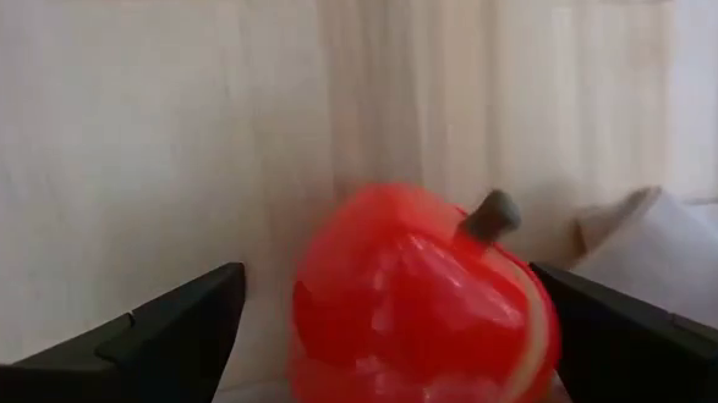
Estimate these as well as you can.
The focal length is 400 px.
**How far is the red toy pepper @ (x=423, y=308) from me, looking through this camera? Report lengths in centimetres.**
7.0

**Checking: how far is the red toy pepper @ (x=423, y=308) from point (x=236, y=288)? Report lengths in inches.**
2.1

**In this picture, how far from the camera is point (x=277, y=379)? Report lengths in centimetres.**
11.5

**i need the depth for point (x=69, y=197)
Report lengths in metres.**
0.098

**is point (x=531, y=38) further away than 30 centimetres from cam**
no

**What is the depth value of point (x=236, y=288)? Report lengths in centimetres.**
10.0

